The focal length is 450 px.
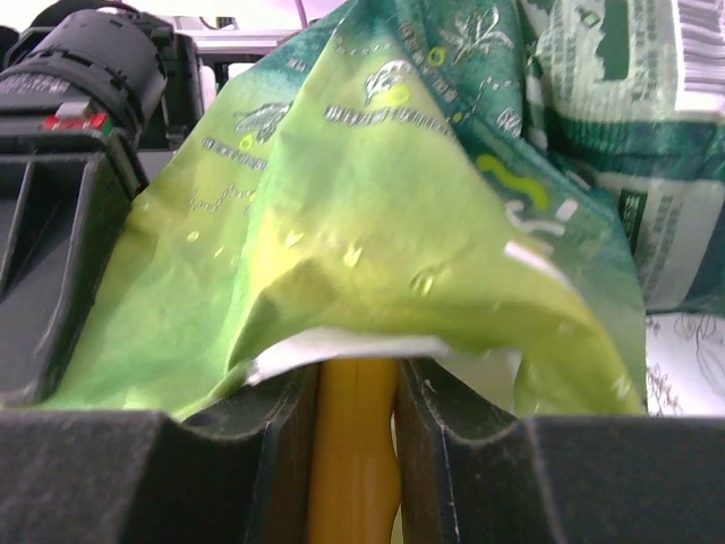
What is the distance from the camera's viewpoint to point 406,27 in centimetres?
14.1

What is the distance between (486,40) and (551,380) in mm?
109

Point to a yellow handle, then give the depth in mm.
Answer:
[354, 477], 100 mm

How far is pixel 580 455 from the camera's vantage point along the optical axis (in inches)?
1.28

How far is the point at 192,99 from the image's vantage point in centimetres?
29.5

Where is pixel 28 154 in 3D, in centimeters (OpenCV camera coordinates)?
(-11.3, -4.2, 14.9)

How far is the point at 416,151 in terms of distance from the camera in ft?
0.366

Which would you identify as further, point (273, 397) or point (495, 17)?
point (495, 17)

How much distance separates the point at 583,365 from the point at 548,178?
61 mm

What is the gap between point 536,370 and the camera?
107mm

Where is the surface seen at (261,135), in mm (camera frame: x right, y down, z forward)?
(-36, -49, 155)

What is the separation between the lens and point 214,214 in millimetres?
158

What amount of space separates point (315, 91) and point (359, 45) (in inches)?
0.92

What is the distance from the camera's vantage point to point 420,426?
7.2cm

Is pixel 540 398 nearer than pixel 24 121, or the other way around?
pixel 540 398

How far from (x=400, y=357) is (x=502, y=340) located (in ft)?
0.082

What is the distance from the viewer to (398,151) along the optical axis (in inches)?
4.39

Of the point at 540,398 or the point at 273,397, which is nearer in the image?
the point at 273,397
